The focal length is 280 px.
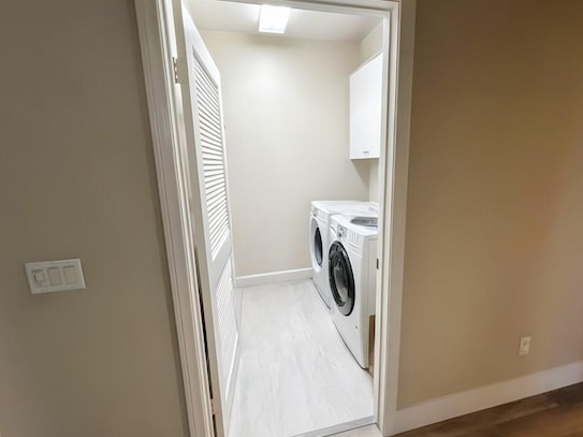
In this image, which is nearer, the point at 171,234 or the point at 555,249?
the point at 171,234

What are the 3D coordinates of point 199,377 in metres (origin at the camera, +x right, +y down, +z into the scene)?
(-0.37, 0.65, 1.19)

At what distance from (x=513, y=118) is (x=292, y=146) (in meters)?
2.19

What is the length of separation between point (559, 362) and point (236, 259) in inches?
111

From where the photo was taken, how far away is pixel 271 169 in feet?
10.3

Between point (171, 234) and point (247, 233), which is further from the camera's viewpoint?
point (247, 233)

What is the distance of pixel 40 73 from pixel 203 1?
180cm

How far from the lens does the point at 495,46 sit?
113cm

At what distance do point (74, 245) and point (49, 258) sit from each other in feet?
0.28

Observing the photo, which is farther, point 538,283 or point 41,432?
point 538,283

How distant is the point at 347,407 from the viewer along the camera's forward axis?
1.64 meters

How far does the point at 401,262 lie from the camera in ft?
4.08

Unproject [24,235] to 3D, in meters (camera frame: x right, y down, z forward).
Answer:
(-0.86, 0.06, 0.98)

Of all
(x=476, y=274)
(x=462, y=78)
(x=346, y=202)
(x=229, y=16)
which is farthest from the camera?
(x=346, y=202)

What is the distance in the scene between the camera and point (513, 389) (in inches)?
62.1

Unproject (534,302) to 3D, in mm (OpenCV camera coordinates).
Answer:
(1334, 459, 1463)

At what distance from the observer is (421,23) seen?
3.46 feet

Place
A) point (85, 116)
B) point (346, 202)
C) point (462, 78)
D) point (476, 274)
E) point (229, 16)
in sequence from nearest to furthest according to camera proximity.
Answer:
point (85, 116), point (462, 78), point (476, 274), point (229, 16), point (346, 202)

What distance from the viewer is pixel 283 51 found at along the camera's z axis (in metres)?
2.92

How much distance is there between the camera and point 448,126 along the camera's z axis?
1161 millimetres

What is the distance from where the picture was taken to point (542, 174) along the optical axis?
129 cm

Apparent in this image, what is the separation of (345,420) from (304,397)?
0.28 metres

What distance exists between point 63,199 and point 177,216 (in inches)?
13.8
